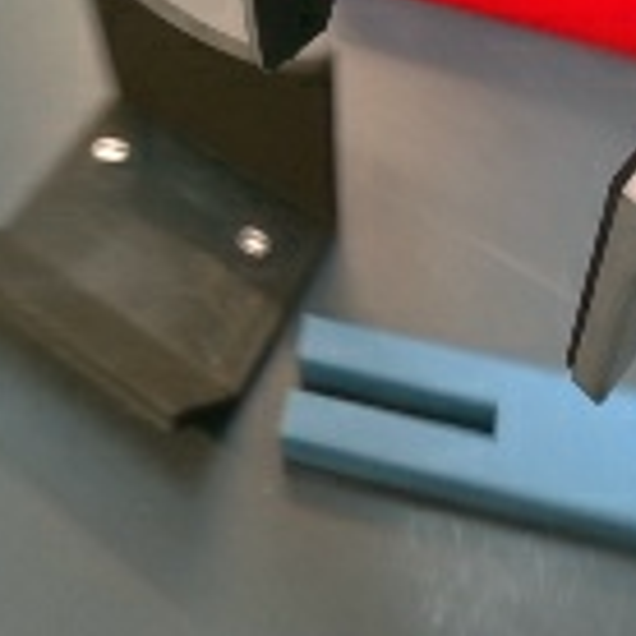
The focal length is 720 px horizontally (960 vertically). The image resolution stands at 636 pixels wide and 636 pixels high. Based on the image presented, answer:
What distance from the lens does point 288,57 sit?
172 mm

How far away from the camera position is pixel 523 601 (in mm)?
239

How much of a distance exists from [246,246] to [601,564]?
16.3 centimetres

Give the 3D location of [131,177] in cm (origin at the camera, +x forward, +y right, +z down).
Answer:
(31.9, -7.9, -4.6)

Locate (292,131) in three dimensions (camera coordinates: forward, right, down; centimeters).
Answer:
(28.1, -0.9, -5.4)

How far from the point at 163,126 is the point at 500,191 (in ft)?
0.499

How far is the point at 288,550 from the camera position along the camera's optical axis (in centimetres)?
25.3

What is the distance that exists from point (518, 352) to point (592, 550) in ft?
0.212

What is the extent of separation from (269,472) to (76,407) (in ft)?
0.252

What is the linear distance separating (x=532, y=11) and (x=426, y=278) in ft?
0.439

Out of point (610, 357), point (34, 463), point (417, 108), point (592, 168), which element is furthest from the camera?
point (417, 108)

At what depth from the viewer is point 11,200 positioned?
1.073 ft

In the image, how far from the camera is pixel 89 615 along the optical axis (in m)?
0.248

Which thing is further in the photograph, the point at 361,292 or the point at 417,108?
the point at 417,108

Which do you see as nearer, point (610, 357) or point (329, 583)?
point (610, 357)

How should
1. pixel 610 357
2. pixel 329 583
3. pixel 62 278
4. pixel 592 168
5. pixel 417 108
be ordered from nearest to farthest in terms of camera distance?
pixel 610 357 → pixel 329 583 → pixel 62 278 → pixel 592 168 → pixel 417 108

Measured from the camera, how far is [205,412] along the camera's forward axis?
0.259 meters

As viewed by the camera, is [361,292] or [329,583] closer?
[329,583]

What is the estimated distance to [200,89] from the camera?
299mm

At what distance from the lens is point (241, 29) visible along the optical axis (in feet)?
1.208

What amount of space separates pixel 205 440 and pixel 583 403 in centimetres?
13.9

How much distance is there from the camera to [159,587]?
0.250m

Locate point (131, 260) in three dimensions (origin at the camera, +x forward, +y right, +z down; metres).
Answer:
(0.300, -0.075, -0.018)
